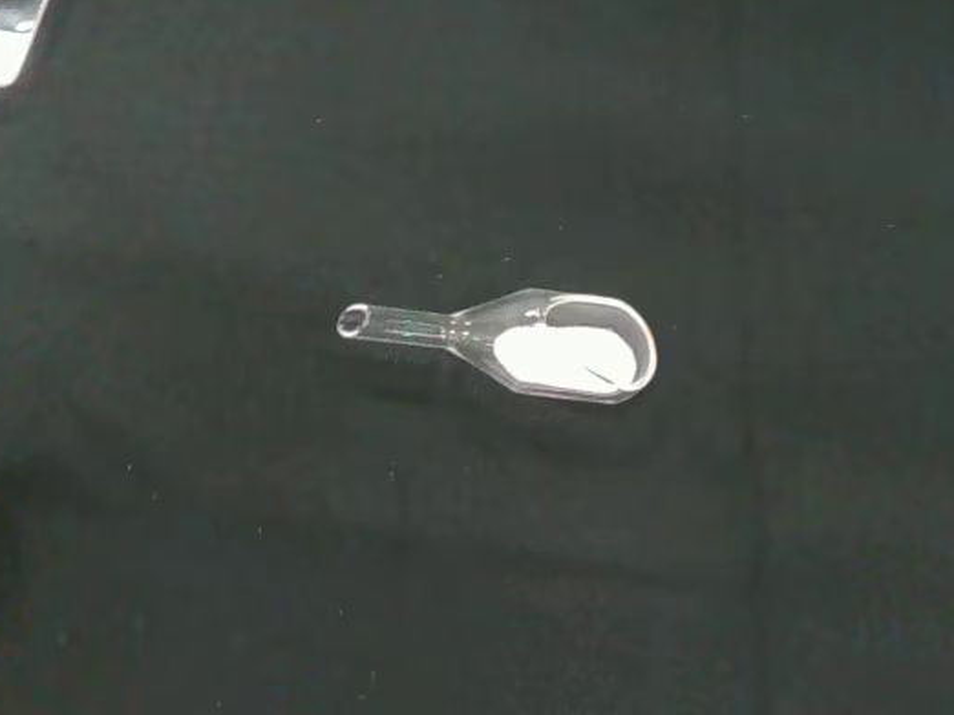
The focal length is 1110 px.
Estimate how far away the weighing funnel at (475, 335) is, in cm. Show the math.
True span ≈ 11.0 cm
Edges: (337, 320), (656, 356)
Span in the image = √((656 - 337)² + (356 - 320)²) = 321 px
Depth = focal length · true span / span in the image = 1110 · 11.0 / 321 = 38.0 cm
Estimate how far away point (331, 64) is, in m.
0.43
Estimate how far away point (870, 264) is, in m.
0.44
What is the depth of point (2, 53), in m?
0.39
